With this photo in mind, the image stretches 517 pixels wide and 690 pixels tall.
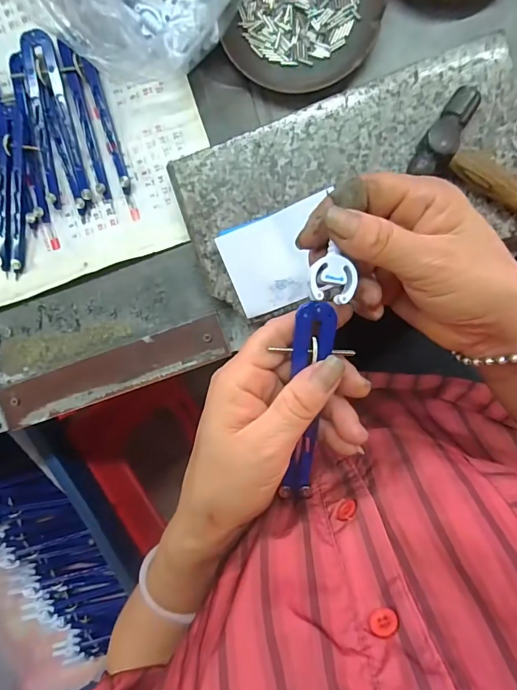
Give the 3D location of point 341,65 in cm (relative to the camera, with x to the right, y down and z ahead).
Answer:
(6.0, -20.2, 30.3)

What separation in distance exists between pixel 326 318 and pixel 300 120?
6.43 inches

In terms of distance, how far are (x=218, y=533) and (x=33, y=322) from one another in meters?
0.245

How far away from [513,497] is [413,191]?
15.8 cm

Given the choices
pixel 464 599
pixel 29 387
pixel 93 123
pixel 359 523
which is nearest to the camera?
pixel 464 599

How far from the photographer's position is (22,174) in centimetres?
32.5

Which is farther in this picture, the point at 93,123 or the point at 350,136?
the point at 93,123

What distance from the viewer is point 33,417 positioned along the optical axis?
0.357 m

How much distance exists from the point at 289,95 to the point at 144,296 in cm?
19.0

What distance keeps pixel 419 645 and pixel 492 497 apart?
3.03 inches

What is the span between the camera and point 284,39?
30.4 centimetres

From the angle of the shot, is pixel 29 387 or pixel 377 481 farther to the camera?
pixel 29 387

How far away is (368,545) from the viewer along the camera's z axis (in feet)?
0.681

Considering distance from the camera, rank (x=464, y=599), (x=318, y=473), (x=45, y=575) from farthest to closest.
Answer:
1. (x=45, y=575)
2. (x=318, y=473)
3. (x=464, y=599)

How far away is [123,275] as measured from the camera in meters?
0.341

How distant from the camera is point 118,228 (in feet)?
1.099

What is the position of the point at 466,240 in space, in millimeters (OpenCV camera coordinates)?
(100, -50, 200)

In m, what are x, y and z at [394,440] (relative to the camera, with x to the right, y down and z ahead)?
(0.084, 0.059, 0.254)

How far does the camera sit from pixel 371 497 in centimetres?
22.5

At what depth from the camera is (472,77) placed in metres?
0.283

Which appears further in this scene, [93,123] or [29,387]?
[29,387]

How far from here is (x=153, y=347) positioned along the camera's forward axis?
344 mm

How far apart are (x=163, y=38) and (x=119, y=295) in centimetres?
18.7
